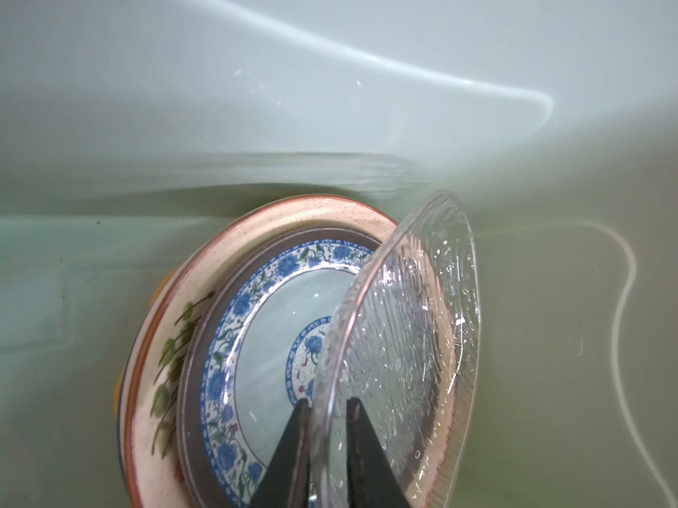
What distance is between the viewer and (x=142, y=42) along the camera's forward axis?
0.060m

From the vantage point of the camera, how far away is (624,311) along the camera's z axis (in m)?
0.140

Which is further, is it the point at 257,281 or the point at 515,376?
the point at 515,376

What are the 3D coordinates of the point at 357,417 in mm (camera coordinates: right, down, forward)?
(5, 43, 82)

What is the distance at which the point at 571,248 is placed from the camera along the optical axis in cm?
15.3

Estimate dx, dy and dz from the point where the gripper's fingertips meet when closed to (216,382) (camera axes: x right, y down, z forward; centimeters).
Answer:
(-5.1, 0.5, 3.2)

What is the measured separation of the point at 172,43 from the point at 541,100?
0.120 metres

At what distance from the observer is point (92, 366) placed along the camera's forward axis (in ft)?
0.468

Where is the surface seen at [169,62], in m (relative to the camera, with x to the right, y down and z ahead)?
(-0.041, -0.043, 0.066)

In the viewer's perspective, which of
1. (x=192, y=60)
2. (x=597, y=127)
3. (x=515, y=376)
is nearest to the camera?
(x=192, y=60)

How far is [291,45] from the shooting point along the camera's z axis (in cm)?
6.7

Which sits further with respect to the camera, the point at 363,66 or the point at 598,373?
the point at 598,373

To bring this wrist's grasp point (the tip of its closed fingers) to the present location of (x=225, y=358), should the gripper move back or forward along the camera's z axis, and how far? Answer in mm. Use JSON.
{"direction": "forward", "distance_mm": 35}

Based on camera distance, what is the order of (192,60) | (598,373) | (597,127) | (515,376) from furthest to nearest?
(515,376), (598,373), (597,127), (192,60)

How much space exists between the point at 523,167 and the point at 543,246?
0.044m

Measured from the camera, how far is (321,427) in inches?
3.25

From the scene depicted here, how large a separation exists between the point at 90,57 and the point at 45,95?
2.0cm

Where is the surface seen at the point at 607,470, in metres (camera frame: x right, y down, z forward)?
(0.132, 0.100, 0.147)

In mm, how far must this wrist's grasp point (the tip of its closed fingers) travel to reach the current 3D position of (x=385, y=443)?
79

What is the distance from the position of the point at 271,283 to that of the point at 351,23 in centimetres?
10.7

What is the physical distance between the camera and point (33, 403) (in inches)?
5.11

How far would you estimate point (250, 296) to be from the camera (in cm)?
13.6

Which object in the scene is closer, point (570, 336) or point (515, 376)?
point (570, 336)

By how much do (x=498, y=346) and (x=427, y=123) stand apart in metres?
0.145

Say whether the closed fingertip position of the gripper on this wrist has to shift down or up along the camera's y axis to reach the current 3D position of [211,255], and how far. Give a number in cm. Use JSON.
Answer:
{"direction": "up", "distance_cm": 4.9}

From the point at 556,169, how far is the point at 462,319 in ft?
0.308

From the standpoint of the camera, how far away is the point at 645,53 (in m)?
0.090
